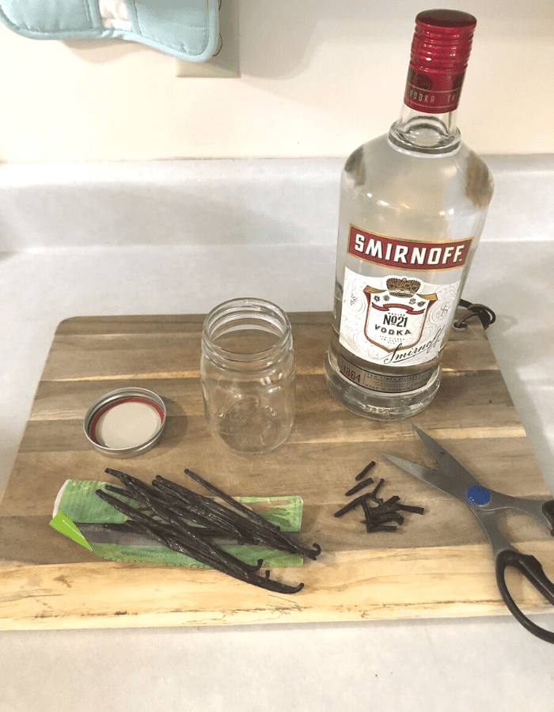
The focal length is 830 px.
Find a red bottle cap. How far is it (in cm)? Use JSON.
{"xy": [438, 60], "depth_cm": 51.8}
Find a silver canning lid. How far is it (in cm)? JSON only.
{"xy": [125, 422], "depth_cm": 68.9}
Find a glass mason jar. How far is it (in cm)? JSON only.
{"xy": [248, 374], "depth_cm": 64.1}
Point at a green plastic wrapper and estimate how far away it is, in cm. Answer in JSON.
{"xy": [102, 513], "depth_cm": 62.3}
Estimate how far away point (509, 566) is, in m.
0.600
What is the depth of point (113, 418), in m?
0.689
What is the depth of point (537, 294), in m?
0.837
